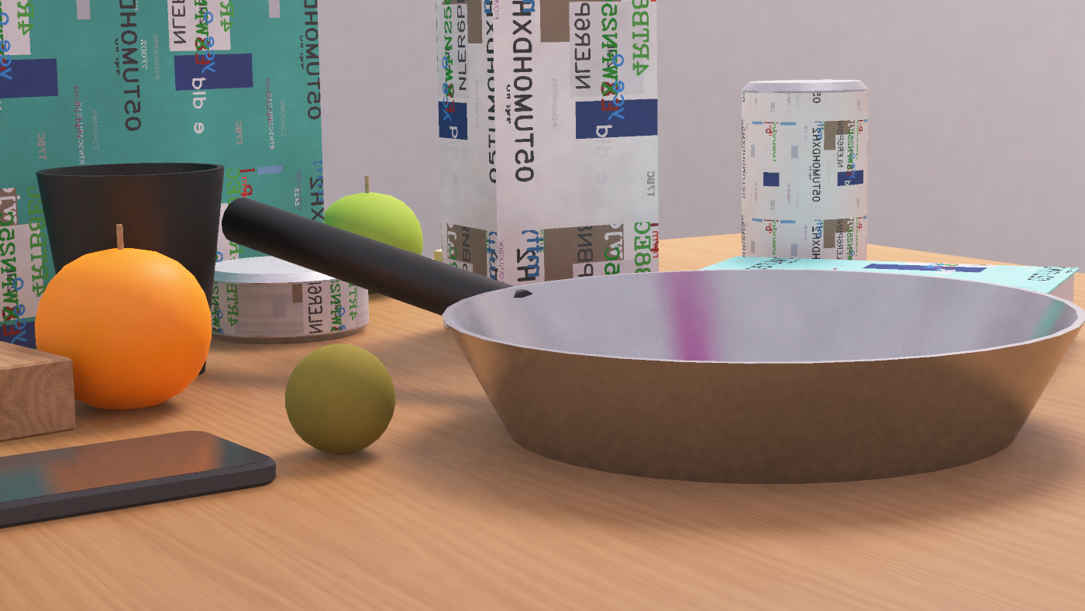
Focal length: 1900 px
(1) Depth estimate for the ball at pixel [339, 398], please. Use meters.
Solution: approx. 0.669 metres
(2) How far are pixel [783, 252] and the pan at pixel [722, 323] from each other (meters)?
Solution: approx. 0.167 metres
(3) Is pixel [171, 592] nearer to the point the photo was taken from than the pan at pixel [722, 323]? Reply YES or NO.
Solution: YES
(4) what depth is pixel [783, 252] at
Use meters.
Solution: approx. 0.985 metres
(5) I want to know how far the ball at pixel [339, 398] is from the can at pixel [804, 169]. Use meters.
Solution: approx. 0.383 metres
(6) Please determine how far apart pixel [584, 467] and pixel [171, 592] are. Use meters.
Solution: approx. 0.183 metres
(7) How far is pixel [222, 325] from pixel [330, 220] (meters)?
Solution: approx. 0.167 metres
